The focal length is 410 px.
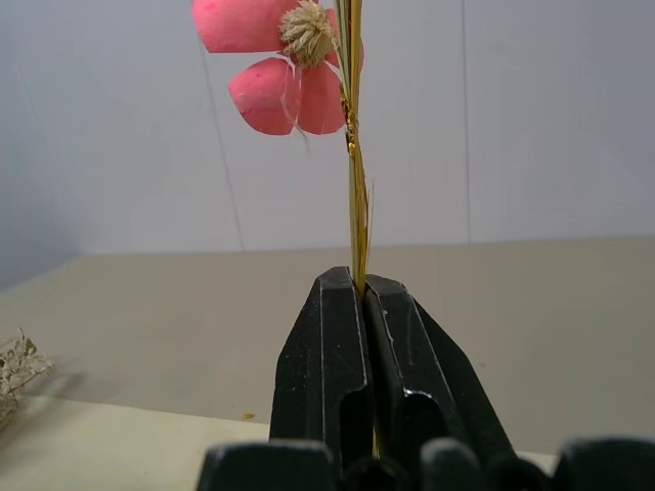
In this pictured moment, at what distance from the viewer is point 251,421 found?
32.9cm

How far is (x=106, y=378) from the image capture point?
423 mm

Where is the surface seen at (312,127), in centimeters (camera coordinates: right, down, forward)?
(-0.3, -3.4, 11.6)

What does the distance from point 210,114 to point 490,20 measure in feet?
1.487

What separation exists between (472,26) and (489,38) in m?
0.029

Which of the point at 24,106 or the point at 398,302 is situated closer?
the point at 398,302

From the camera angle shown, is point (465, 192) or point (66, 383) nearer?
point (66, 383)

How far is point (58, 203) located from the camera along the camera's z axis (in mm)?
841

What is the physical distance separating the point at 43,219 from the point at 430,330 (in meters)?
1.016

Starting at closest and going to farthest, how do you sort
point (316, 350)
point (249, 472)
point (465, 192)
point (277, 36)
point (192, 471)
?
1. point (249, 472)
2. point (316, 350)
3. point (277, 36)
4. point (192, 471)
5. point (465, 192)

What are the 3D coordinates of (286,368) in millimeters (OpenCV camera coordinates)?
(-6, 20, 65)

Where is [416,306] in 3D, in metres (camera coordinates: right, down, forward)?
(0.017, 0.011, 0.074)

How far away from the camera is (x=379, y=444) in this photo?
6.5 centimetres

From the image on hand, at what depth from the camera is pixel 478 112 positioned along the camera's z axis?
56.6 centimetres

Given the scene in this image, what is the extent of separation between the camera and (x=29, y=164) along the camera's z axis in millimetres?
832

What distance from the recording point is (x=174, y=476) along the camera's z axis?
0.939 feet

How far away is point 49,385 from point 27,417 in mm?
50

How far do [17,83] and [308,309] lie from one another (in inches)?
38.84

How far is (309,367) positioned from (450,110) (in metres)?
0.584

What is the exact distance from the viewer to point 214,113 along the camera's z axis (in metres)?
0.690

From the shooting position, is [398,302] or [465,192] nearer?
[398,302]

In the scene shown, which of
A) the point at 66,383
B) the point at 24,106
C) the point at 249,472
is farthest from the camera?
the point at 24,106

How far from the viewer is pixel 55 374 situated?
1.448ft
